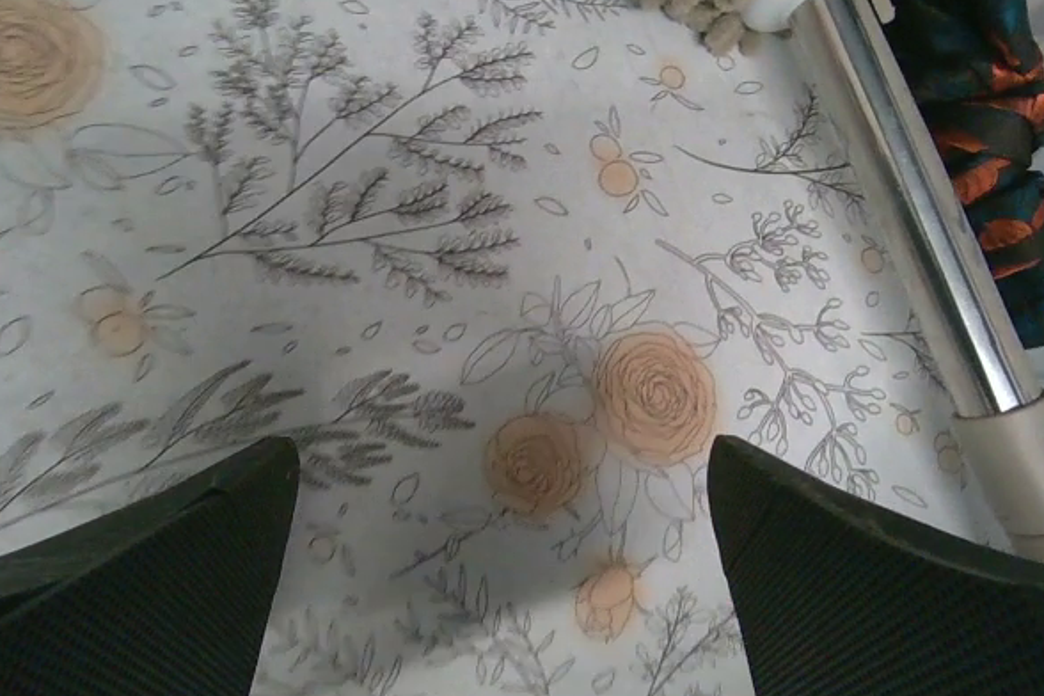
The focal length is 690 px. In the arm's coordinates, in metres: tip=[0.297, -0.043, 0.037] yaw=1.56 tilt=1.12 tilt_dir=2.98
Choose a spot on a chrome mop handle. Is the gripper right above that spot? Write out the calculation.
Chrome mop handle: at (906, 192)
Spot straight below the gripper: (472, 458)
Error right in the image ≈ 0.118 m
Error up in the image ≈ 0.073 m
Image right, in the arm's axes = (cos(yaw), sin(yaw)) = (cos(1.56), sin(1.56)) = (0.011, 1.000)
Image up, in the arm's axes = (-sin(yaw), cos(yaw)) = (-1.000, 0.011)
Move = error right * image right + error up * image up = 0.118 * (0.011, 1.000) + 0.073 * (-1.000, 0.011) = (-0.072, 0.119) m
Goal = tip + move = (0.297, -0.043) + (-0.072, 0.119) = (0.225, 0.076) m
Distance to move = sqrt((-0.072)^2 + 0.119^2) = 0.139 m
Lined up (within 0.02 m)? 0.139 >= 0.02, so no
